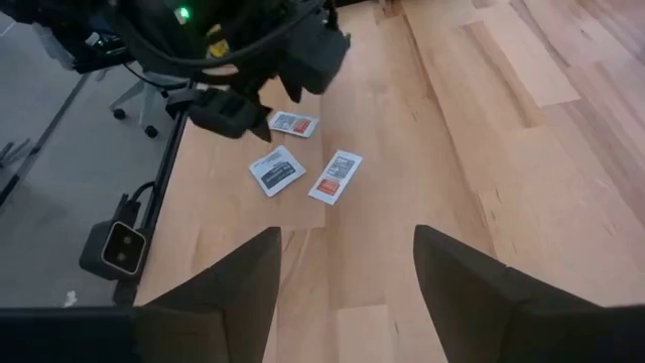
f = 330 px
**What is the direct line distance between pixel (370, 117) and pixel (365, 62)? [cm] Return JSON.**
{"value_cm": 11}

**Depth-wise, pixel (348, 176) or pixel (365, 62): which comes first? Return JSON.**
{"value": "pixel (348, 176)"}

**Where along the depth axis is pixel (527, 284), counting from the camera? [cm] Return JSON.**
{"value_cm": 7}

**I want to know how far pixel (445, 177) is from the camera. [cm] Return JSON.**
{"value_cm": 31}

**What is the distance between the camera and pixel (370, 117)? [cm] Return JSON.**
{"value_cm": 39}

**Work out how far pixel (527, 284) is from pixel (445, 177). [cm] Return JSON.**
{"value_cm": 26}

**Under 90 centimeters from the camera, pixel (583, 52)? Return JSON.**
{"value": true}

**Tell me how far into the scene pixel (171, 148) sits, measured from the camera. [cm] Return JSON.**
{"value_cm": 44}

